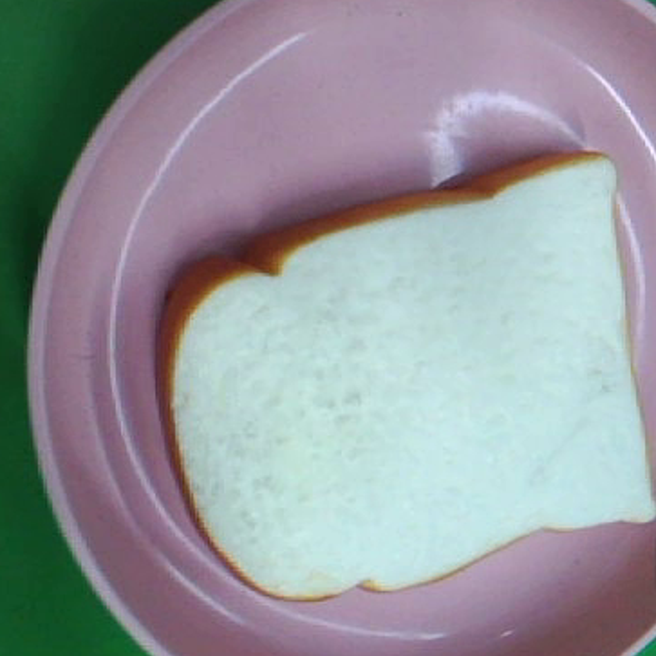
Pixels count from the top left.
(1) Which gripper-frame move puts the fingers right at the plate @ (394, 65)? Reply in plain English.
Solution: In the end effector's own frame, reaching the plate @ (394, 65) takes a move of 2.4 cm to the right, 4.2 cm up and 13.4 cm forward.
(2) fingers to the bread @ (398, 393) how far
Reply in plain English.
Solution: The separation between the fingertips and the bread @ (398, 393) measures 10.8 cm.
